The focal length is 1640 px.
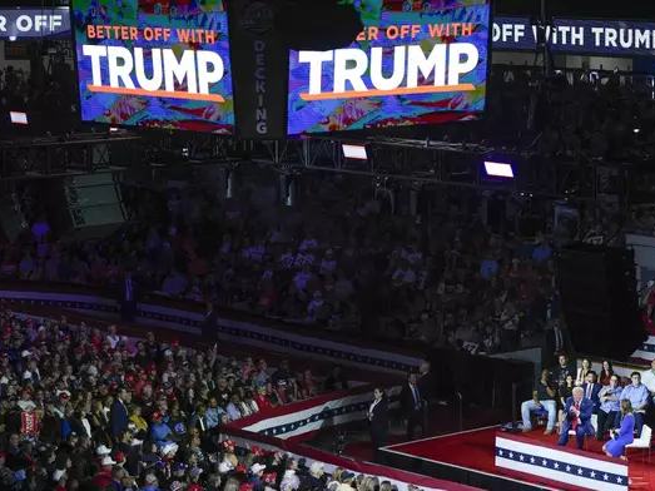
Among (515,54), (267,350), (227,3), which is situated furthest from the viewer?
(515,54)

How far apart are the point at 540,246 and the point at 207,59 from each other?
7634 mm

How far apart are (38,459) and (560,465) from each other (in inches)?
304

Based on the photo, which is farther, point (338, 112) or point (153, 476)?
point (338, 112)

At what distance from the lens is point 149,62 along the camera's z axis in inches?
1079

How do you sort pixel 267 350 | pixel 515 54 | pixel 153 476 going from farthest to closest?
pixel 515 54
pixel 267 350
pixel 153 476

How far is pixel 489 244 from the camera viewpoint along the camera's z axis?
3120cm

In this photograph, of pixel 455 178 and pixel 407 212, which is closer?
pixel 455 178

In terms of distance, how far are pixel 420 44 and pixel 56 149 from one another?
25.8 feet

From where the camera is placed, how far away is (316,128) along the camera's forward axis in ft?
86.6

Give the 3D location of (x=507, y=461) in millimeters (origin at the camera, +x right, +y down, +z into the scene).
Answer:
(2726, 3266, 24787)

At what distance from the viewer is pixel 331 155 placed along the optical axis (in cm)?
3064

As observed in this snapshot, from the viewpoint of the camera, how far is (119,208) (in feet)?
110

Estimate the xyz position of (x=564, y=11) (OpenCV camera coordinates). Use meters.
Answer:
(4.67, -4.61, 32.37)

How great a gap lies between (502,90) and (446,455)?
8057 millimetres

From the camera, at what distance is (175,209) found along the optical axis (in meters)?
37.1

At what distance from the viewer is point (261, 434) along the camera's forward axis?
24.6 meters

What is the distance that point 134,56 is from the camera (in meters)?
27.5

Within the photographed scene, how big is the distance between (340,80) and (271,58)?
1339 mm

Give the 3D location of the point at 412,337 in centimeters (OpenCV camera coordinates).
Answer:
(154, 166, 2962)

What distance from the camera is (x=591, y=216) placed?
30.3 m

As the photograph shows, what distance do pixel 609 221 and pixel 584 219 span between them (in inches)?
80.0

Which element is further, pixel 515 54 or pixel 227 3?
pixel 515 54
